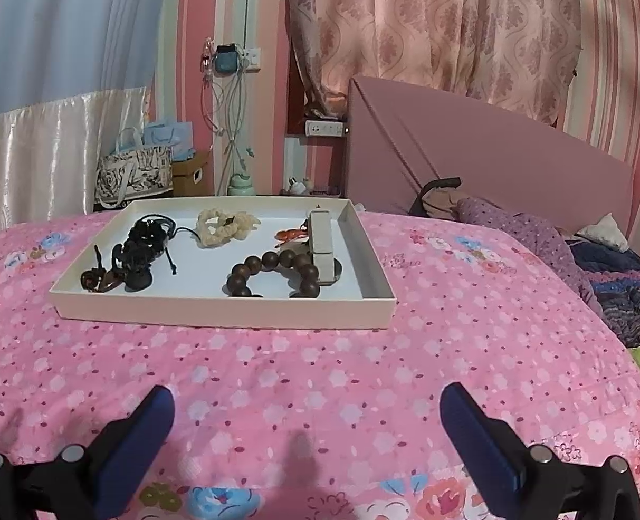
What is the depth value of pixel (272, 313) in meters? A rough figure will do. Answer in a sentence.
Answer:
The range from the camera to pixel (272, 313) is 0.27 meters.
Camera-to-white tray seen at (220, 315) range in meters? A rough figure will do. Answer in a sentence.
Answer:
From where the picture was taken, the white tray seen at (220, 315) is about 0.26 meters away.
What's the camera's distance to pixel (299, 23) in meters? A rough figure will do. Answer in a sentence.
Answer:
Pixel (299, 23) appears at a camera distance of 0.96 meters.
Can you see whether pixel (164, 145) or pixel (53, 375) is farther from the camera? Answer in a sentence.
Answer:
Comparing how far pixel (164, 145) and pixel (53, 375) are from the camera, the farther is pixel (164, 145).
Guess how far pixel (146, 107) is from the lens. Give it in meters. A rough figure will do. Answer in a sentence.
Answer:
The z-distance from the camera to pixel (146, 107) is 1.09 meters.
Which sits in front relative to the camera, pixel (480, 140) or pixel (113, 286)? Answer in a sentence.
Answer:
Comparing pixel (480, 140) with pixel (113, 286), the nearer to the camera is pixel (113, 286).
